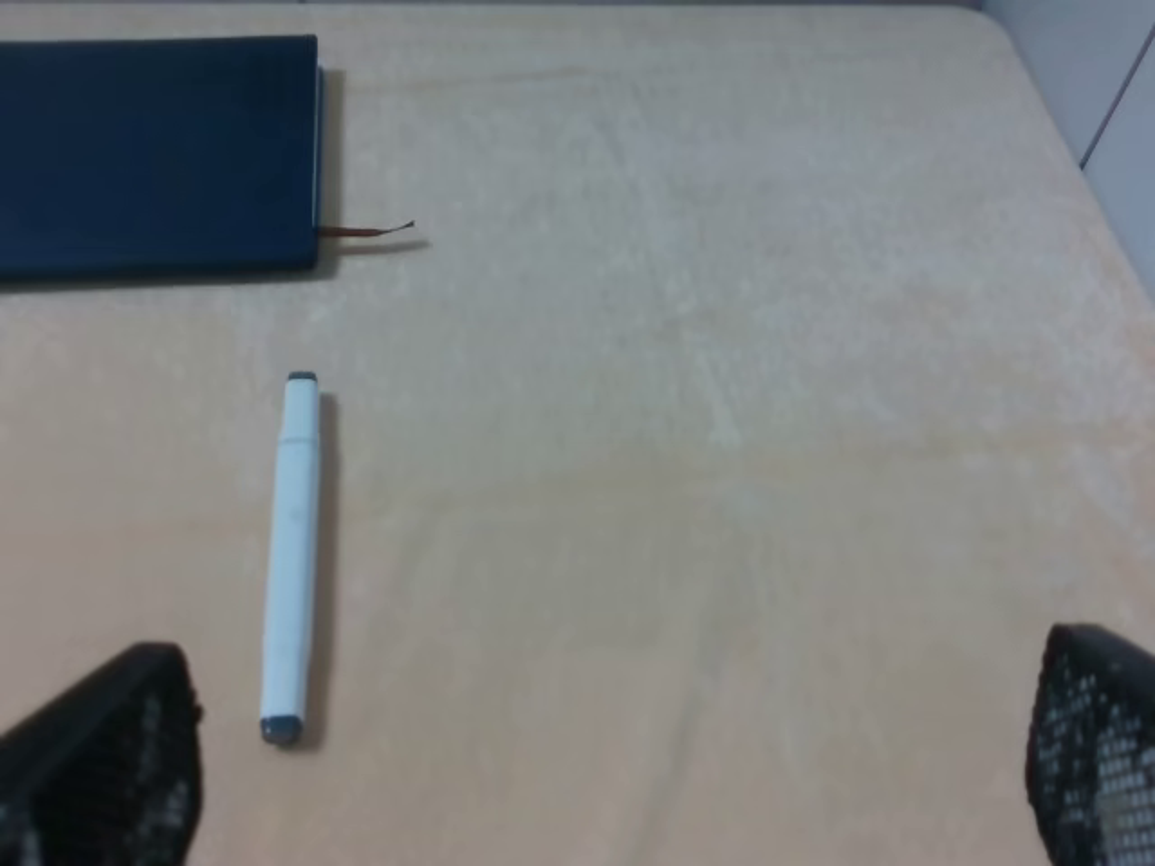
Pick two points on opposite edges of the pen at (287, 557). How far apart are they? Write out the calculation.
True span ~ 1.6 cm
Edges: (269, 557), (314, 559)
Span in the image = sqrt((314 - 269)**2 + (559 - 557)**2) = 45 px
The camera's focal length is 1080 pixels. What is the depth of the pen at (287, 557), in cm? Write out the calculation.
Depth = focal length * true span / span in the image = 1080 * 1.6 / 45 = 38.4 cm
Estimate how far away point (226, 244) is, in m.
0.484
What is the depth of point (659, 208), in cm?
53.3
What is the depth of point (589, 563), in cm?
40.8
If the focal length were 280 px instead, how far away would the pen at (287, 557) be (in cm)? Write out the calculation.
Depth = focal length * true span / span in the image = 280 * 1.6 / 45 = 10.0 cm
